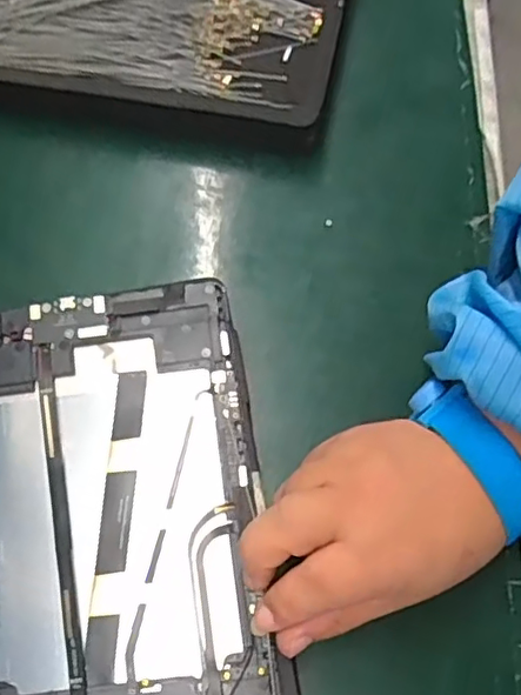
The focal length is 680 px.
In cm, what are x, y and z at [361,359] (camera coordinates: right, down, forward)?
(5.1, 0.9, 35.5)

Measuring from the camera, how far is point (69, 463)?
0.300 m

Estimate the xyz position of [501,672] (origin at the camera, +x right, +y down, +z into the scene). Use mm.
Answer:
(109, 146, 285)

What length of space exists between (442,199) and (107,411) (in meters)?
0.212

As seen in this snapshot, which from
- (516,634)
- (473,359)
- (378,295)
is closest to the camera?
(473,359)

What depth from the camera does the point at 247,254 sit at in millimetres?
379

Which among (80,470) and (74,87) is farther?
(74,87)

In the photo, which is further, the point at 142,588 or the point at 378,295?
the point at 378,295

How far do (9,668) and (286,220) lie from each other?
0.871 ft

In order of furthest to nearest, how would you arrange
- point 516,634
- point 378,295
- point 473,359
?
point 378,295 > point 516,634 > point 473,359

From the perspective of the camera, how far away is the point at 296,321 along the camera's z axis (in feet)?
1.198

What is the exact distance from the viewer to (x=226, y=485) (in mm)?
296

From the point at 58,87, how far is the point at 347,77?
0.158 m

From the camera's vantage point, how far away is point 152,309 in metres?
0.335

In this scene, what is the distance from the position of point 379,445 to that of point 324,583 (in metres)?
0.061

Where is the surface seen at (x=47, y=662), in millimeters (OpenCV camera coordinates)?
(-90, 133, 260)

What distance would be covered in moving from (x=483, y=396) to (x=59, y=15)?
320mm

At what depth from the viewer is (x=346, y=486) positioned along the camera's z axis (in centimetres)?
25.8

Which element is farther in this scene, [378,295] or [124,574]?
[378,295]

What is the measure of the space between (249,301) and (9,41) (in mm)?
201

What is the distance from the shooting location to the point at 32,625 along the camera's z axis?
0.880ft

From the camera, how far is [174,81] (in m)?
0.409

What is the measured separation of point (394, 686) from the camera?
284 mm
